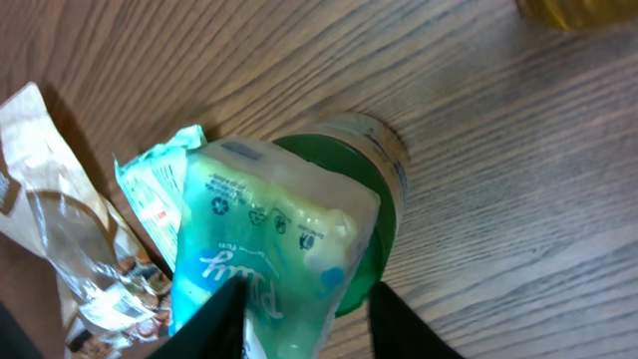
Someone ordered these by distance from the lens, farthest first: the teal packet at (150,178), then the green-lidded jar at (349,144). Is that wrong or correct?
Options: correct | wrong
correct
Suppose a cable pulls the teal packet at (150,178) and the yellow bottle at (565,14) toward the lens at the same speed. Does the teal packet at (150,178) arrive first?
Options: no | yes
no
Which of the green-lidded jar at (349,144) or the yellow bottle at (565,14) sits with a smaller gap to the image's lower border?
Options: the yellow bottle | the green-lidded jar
the green-lidded jar
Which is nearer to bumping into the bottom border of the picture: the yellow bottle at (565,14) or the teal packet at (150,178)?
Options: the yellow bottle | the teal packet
the teal packet
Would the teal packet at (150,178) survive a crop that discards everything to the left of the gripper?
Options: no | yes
no
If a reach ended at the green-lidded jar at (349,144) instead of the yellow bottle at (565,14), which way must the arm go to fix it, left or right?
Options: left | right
right
